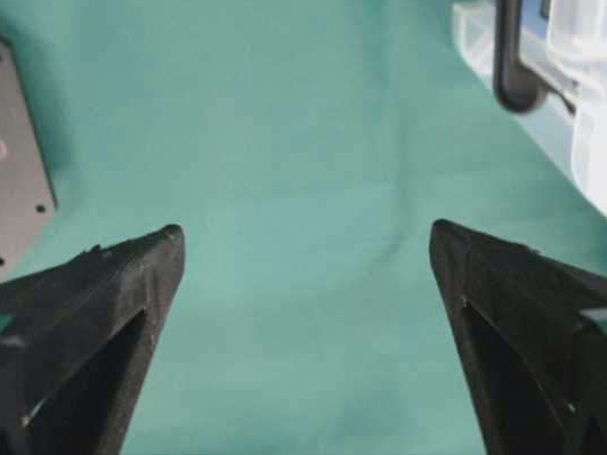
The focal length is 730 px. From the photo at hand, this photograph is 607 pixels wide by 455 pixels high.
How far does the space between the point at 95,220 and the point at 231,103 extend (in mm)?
99

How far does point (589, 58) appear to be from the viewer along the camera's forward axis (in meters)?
0.212

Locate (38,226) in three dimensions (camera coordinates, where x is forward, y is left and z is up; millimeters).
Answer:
(375, 137, 1)

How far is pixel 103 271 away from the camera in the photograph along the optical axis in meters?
0.128

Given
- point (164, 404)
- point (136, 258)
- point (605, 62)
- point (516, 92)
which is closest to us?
point (136, 258)

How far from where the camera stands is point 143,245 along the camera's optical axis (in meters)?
0.145

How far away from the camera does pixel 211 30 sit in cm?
35.0

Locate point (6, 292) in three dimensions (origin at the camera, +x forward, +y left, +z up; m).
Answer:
(0.118, 0.048, -0.011)

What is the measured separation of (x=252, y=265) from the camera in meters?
0.421

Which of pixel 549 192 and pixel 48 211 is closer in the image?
pixel 48 211

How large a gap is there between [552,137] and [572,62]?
6.3 cm

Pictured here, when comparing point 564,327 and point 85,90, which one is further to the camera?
point 85,90

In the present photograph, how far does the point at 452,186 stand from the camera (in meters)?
0.412

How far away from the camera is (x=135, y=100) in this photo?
362 millimetres

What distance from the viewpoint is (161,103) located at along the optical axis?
0.365 meters

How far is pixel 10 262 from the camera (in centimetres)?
38.6

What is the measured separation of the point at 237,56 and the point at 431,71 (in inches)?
3.95

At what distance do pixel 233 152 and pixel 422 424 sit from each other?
24.3 cm

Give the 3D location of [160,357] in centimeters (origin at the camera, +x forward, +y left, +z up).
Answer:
(44.6, 8.8, -8.0)

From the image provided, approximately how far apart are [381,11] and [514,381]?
10.24 inches

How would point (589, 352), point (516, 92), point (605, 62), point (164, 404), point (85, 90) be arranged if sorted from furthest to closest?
point (164, 404) → point (85, 90) → point (516, 92) → point (605, 62) → point (589, 352)

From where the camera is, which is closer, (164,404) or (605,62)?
(605,62)

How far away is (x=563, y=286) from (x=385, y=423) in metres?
0.401
